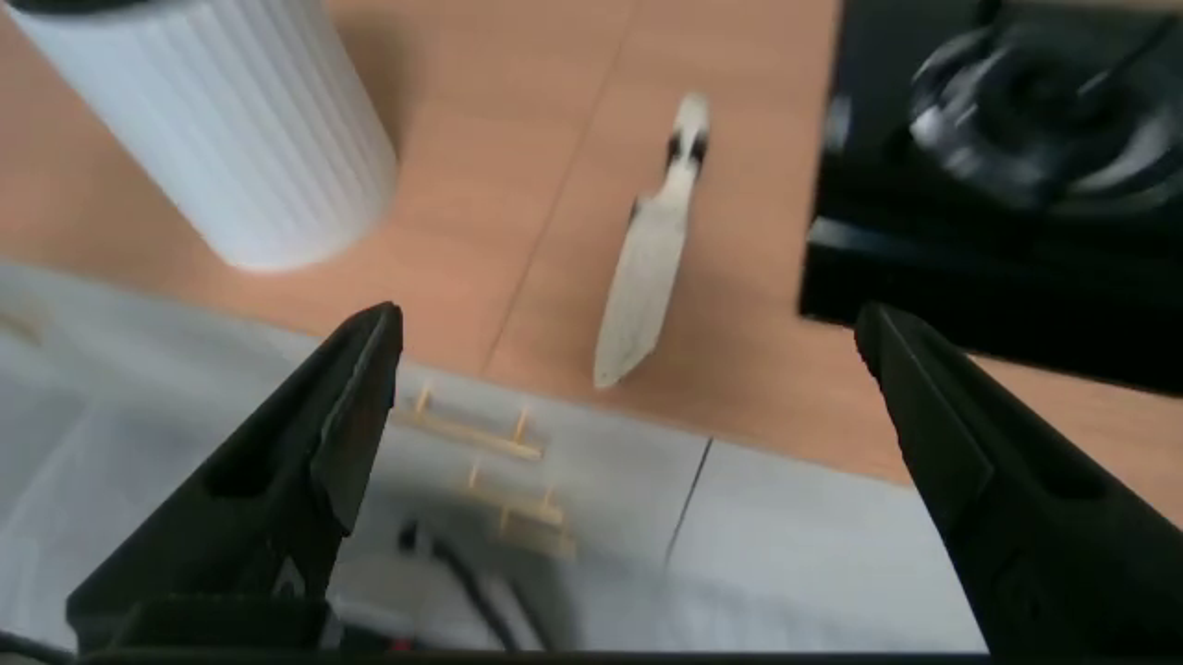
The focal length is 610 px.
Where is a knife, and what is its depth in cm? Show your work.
Position in the image: (655, 259)
Endpoints: (626, 236), (683, 250)
Apparent size = √((683 − 626)² + (250 − 236)²) = 59 px
Actual size ≈ 4.4 cm
Depth = focal length × actual size ÷ apparent size = 610 × 4.4 ÷ 59 = 45.5 cm
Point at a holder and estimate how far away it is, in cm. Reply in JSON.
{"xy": [222, 111], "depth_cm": 32.6}
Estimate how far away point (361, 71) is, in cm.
56.8
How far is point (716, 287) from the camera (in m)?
0.430
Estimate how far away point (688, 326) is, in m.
0.416
